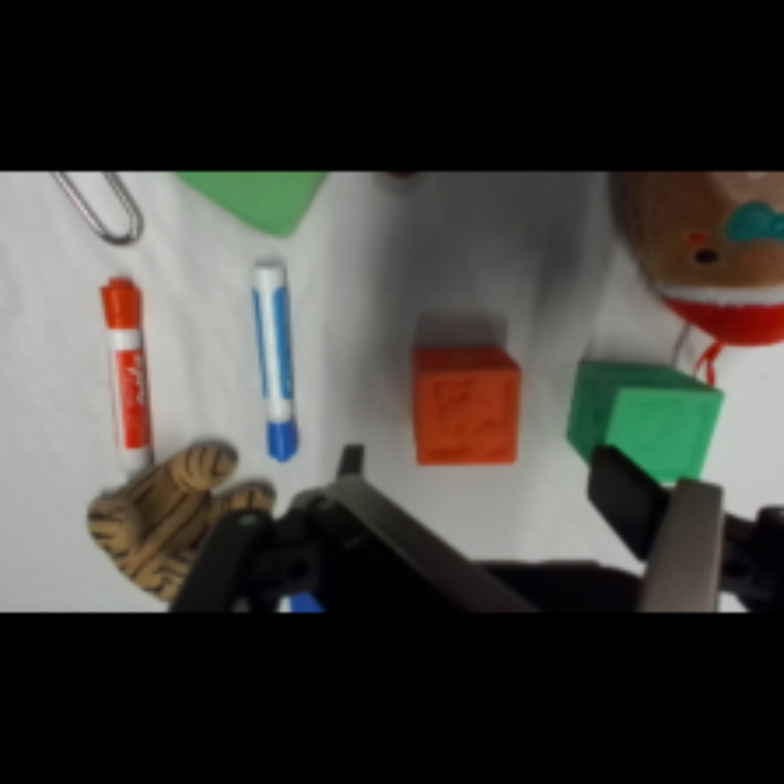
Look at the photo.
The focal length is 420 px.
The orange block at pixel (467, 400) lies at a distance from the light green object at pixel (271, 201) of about 15 cm.
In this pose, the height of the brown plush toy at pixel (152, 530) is 8 cm.
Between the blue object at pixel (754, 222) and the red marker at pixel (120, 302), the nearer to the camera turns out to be the blue object.
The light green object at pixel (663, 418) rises 5 cm from the work surface.
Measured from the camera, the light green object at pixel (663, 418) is 23 cm away.
